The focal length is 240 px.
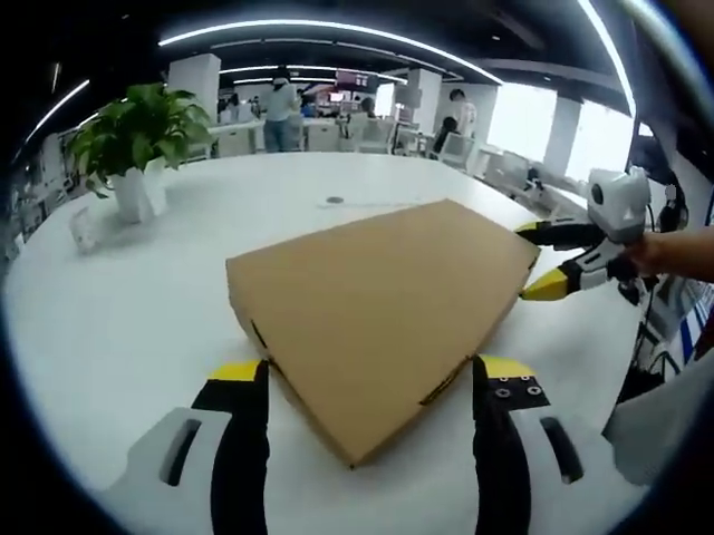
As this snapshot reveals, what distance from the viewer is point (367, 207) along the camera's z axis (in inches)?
19.18

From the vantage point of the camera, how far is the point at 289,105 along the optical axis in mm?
2149

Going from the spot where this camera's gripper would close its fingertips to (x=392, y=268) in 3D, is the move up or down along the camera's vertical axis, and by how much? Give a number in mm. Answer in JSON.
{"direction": "up", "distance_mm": 44}

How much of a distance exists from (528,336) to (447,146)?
314.2 centimetres

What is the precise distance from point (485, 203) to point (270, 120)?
2555 millimetres

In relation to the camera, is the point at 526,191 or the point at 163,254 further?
the point at 526,191

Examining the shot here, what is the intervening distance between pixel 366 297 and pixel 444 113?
6.883m

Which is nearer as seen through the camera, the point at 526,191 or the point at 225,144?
the point at 225,144

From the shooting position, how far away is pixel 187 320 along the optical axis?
199 millimetres

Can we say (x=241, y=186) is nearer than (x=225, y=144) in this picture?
Yes

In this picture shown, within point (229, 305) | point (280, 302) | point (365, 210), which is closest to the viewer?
point (280, 302)

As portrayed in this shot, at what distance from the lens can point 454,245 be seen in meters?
0.205

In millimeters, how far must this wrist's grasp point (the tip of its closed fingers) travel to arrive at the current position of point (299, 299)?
46

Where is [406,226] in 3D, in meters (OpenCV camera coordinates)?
(0.037, -0.030, 0.217)

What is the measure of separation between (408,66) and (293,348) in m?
7.316

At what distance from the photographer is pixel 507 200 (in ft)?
2.474

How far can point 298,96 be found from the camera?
2.174 meters

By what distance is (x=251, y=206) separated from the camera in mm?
438

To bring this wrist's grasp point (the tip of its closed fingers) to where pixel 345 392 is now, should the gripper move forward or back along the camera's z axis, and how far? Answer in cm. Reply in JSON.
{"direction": "back", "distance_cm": 3.3}

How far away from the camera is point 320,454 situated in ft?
0.416

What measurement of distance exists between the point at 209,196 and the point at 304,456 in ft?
1.854

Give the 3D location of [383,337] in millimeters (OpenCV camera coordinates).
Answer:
(8, 41, 118)

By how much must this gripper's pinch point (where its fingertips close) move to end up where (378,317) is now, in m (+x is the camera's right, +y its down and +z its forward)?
(0.009, -0.018, 0.004)

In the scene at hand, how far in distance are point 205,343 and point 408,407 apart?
0.664ft

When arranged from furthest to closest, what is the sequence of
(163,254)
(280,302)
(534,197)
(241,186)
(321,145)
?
(534,197), (321,145), (241,186), (163,254), (280,302)

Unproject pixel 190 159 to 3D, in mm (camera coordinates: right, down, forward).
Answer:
(-2276, -1271, 2220)

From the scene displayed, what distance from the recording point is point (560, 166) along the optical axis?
324.3cm
